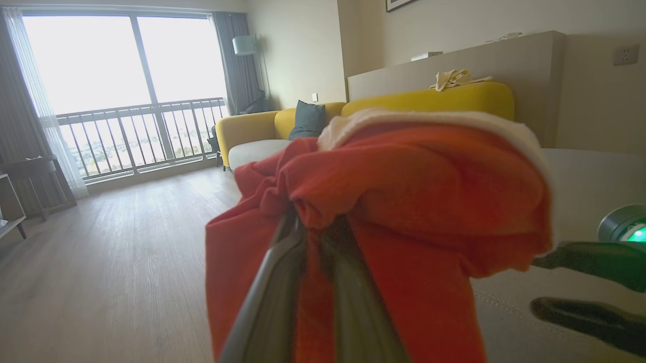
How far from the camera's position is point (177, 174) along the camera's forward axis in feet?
9.866

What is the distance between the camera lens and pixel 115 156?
9.097 ft

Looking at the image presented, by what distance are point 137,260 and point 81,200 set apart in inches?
74.98

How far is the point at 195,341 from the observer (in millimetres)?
773

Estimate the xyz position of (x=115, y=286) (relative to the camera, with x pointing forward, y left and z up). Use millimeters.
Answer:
(1077, 894, -454)

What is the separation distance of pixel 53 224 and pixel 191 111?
184.2 centimetres

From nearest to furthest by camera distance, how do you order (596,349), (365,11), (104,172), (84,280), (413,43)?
(596,349), (84,280), (413,43), (365,11), (104,172)

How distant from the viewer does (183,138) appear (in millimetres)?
3193

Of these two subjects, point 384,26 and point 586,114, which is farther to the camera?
point 384,26

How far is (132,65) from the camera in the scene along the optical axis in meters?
2.754

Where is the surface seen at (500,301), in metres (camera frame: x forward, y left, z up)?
(0.384, -0.268, -0.182)

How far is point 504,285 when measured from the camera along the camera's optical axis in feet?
1.296

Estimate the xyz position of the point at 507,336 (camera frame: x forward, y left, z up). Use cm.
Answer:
(36.8, -26.9, -22.7)

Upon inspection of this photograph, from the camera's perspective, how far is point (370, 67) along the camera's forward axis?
7.487 feet

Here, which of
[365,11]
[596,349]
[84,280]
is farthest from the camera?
[365,11]

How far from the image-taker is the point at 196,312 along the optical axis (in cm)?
88.8

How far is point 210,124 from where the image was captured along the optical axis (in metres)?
3.338

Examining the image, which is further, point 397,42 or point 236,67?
point 236,67

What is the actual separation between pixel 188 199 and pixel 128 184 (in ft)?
4.002

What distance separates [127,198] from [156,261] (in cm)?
151.9

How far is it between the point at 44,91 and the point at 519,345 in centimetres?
354.9

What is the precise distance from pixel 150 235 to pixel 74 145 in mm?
1982

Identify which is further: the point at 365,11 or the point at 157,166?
the point at 157,166
